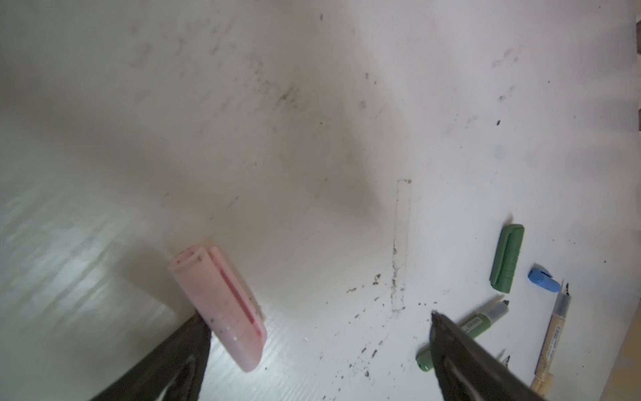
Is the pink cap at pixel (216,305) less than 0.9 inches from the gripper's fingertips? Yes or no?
No.

